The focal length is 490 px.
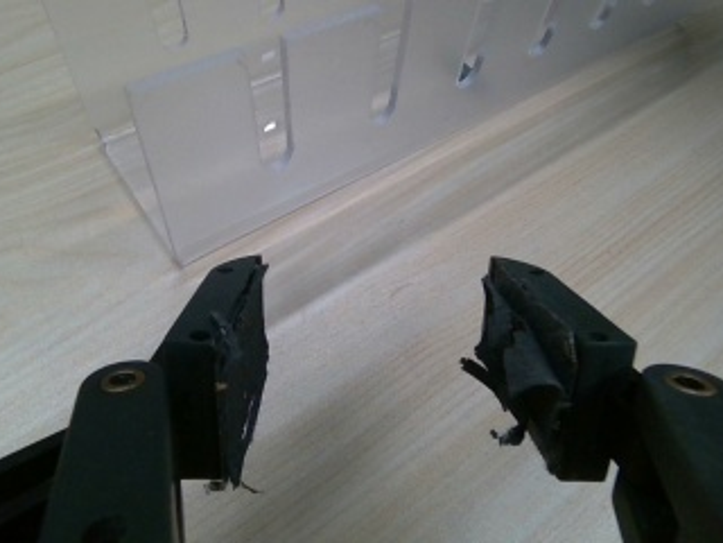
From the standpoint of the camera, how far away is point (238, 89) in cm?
11.1

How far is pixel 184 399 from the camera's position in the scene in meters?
0.072

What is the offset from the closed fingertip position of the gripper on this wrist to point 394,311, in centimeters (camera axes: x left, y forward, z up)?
(-0.7, 5.1, -0.7)

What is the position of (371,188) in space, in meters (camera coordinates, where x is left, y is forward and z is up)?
(-0.004, 0.191, 0.032)

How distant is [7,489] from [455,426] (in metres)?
0.114

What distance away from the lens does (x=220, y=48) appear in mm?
178

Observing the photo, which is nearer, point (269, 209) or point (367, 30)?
point (367, 30)

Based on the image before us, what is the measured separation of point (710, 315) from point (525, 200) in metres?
0.077

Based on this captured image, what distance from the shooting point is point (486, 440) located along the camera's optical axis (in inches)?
5.71

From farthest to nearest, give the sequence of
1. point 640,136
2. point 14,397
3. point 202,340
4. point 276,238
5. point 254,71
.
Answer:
1. point 640,136
2. point 276,238
3. point 14,397
4. point 254,71
5. point 202,340

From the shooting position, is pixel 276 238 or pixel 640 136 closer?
pixel 276 238

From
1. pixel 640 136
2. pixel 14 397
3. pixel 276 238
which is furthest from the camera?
pixel 640 136

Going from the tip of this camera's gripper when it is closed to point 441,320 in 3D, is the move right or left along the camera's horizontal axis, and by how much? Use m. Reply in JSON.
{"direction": "right", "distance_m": 0.023}

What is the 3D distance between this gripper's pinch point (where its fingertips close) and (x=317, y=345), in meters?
0.047

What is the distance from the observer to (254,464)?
0.132m

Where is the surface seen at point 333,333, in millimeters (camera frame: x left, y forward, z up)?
(9, 156, -20)

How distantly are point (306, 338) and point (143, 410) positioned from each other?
9.3cm

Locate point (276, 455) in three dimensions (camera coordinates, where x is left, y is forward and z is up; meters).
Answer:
(0.024, 0.134, -0.051)

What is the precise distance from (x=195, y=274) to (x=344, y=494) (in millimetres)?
83

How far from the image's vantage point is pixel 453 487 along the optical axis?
13.7 cm

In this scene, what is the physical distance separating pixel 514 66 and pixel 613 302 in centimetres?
9.6

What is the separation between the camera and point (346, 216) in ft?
0.597

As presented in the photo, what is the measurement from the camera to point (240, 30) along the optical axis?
0.178m

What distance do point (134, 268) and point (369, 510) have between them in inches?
4.12

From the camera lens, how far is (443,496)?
135 millimetres

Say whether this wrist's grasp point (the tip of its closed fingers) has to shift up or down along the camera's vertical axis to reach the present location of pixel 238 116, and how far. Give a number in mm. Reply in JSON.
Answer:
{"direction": "up", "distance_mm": 44}

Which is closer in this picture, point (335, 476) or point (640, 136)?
point (335, 476)
